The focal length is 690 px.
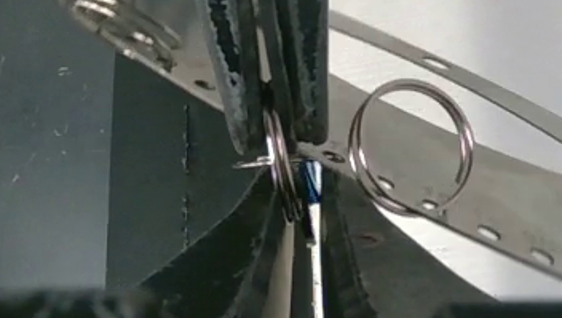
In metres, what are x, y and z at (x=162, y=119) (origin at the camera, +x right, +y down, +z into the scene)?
(-0.081, -0.028, 0.478)

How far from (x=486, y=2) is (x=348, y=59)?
3.48 inches

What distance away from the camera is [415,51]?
394 millimetres

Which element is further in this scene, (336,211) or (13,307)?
(336,211)

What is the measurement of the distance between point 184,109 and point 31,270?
16.9cm

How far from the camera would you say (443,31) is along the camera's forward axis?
39.1cm

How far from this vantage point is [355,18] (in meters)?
0.419

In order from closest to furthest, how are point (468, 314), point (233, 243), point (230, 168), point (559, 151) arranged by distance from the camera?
point (468, 314) → point (233, 243) → point (559, 151) → point (230, 168)

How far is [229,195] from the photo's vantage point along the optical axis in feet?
1.466

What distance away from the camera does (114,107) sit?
501 millimetres

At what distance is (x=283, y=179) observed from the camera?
0.117 meters

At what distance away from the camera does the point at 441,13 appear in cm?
39.3

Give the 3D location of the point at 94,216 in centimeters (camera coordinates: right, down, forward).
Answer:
(-13.0, 3.9, 49.6)

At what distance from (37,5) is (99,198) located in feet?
0.578

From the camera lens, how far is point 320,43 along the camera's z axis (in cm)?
10.2

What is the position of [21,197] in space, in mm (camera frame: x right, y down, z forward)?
(-195, 28, 533)

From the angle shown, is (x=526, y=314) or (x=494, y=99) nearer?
(x=526, y=314)

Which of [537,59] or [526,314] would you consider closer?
[526,314]

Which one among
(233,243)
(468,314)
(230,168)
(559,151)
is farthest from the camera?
(230,168)

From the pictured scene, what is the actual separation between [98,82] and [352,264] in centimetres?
45.0

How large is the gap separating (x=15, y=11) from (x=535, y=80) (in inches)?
16.40

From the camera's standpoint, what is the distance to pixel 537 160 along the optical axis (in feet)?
1.175

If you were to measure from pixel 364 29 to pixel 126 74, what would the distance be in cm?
18.4
